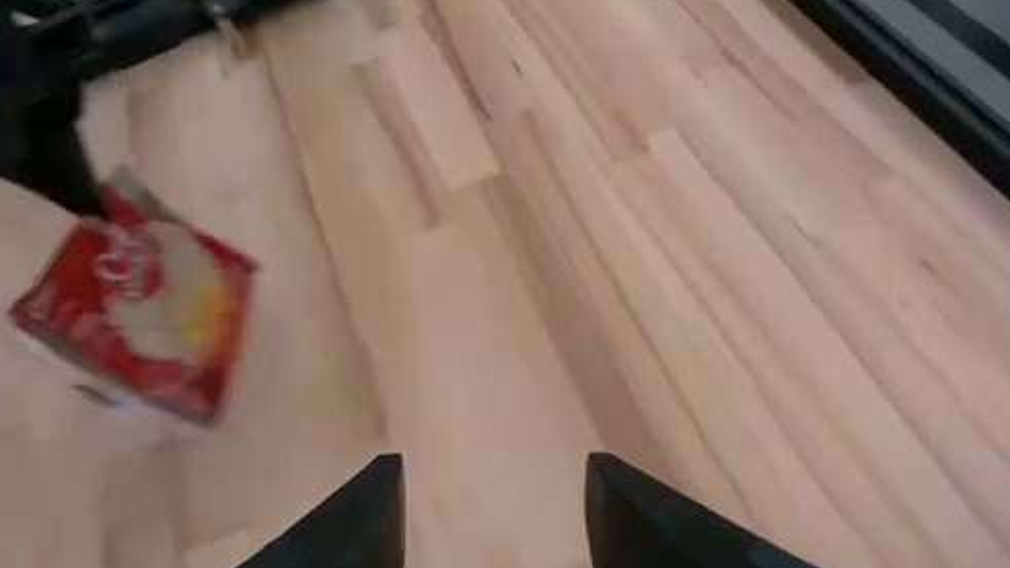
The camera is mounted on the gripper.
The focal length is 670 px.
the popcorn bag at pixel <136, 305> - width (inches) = 4.2
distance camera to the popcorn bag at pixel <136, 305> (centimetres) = 34.6
